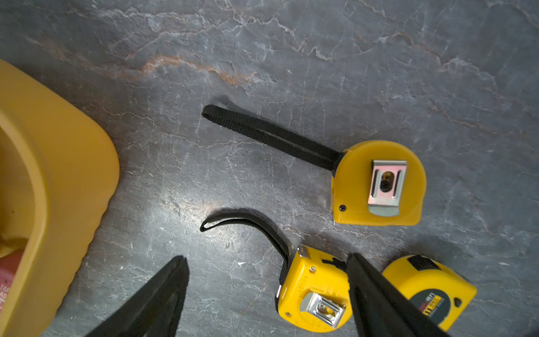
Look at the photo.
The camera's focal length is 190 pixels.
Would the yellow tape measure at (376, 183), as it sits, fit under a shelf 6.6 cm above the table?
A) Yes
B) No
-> A) Yes
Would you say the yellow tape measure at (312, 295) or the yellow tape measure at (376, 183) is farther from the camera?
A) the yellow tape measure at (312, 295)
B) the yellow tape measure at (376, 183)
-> A) the yellow tape measure at (312, 295)
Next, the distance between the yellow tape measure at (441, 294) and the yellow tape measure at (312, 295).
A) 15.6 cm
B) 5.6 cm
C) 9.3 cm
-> C) 9.3 cm
